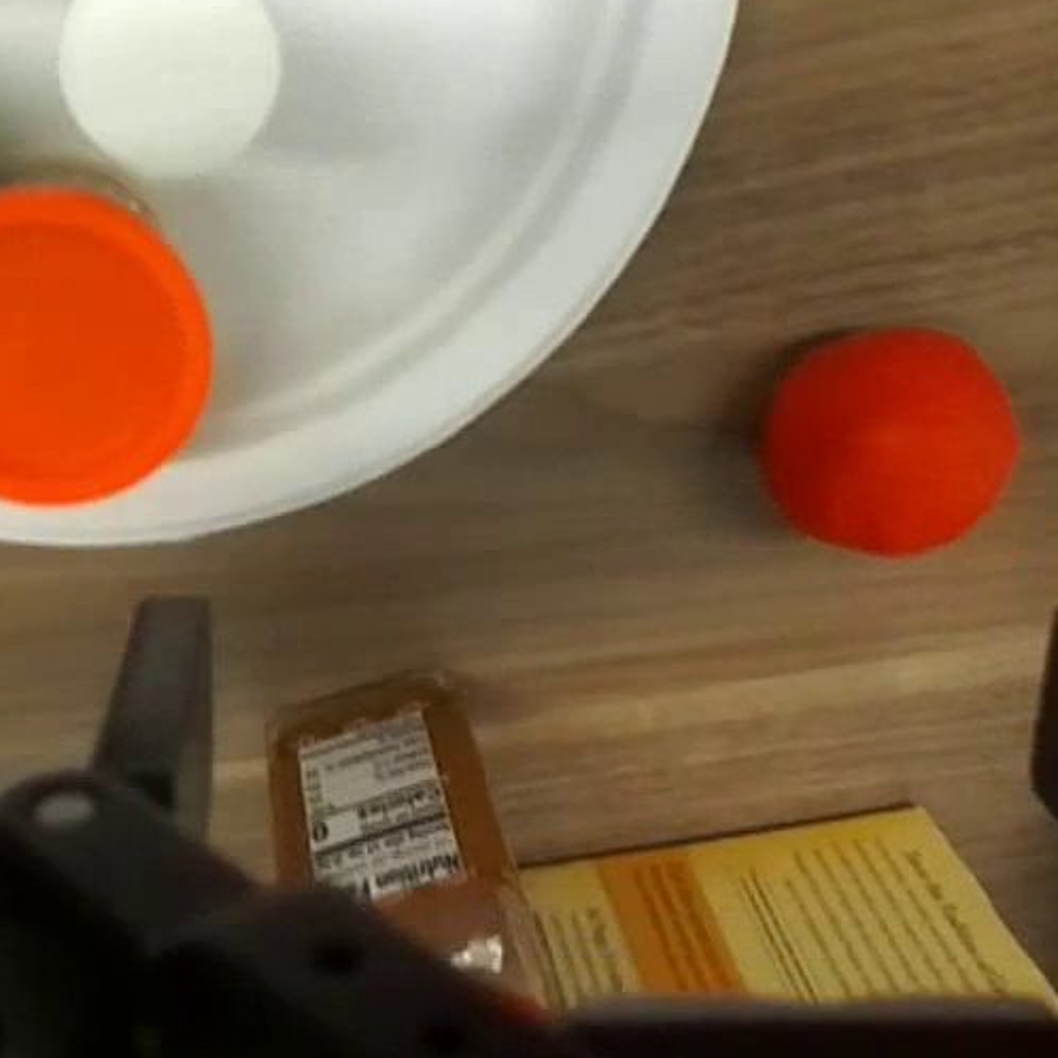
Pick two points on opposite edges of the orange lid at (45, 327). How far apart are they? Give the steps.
Real size: about 5.0 cm
Opposite edges: (45, 188), (45, 504)
Size in the image = 504 - 188 = 316 px
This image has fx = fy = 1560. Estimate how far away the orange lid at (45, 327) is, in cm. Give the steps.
Depth = focal length * real size / size in the image = 1560 * 5.0 / 316 = 24.7 cm
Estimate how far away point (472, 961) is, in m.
0.250
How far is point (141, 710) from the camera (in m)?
0.132
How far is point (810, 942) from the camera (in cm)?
32.2
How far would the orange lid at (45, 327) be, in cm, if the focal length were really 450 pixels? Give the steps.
Depth = focal length * real size / size in the image = 450 * 5.0 / 316 = 7.1 cm
